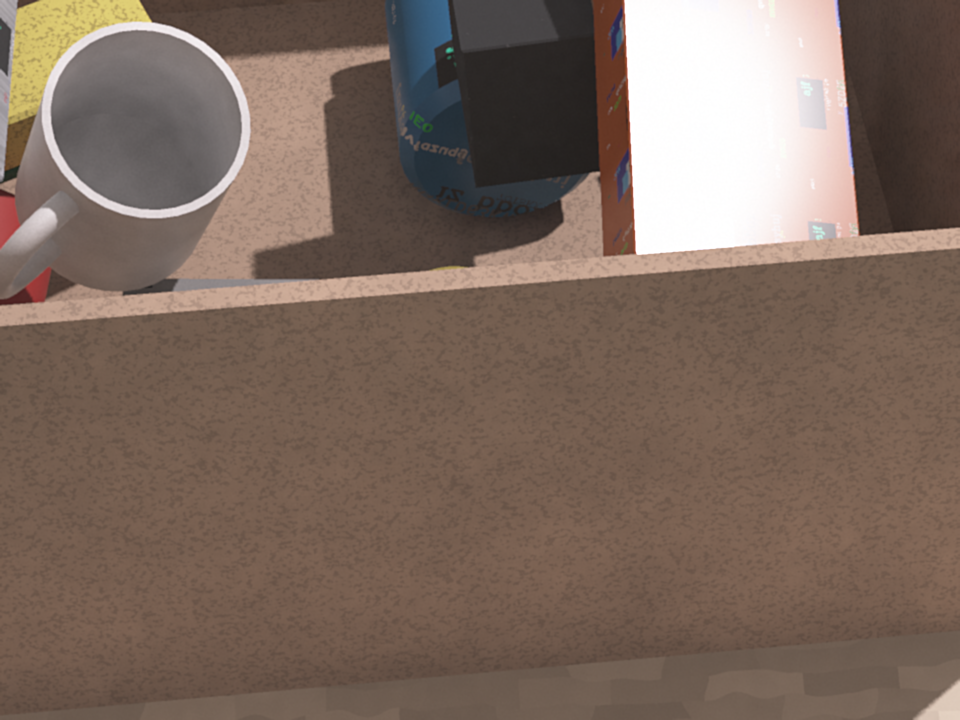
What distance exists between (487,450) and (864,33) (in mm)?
369

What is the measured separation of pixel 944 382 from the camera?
834mm

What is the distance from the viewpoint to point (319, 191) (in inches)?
43.65

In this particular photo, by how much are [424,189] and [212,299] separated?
30.7 cm

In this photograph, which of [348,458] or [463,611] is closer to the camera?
[348,458]

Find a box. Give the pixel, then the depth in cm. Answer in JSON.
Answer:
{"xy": [527, 87], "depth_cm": 94.2}

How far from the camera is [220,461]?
83.0 centimetres

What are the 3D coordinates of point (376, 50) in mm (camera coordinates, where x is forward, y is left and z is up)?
(1169, 49, 147)

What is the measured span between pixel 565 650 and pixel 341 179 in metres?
0.28

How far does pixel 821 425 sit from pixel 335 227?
31.8 centimetres

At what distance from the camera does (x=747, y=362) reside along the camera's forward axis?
81.6 cm

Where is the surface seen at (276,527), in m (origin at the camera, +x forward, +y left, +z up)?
(0.861, 0.071, -0.059)

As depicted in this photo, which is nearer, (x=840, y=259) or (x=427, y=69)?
(x=840, y=259)

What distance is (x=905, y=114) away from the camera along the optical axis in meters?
1.04

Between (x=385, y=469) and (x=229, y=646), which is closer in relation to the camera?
(x=385, y=469)

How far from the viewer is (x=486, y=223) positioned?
109.4cm

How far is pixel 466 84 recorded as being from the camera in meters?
0.94

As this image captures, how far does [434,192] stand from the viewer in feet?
3.52
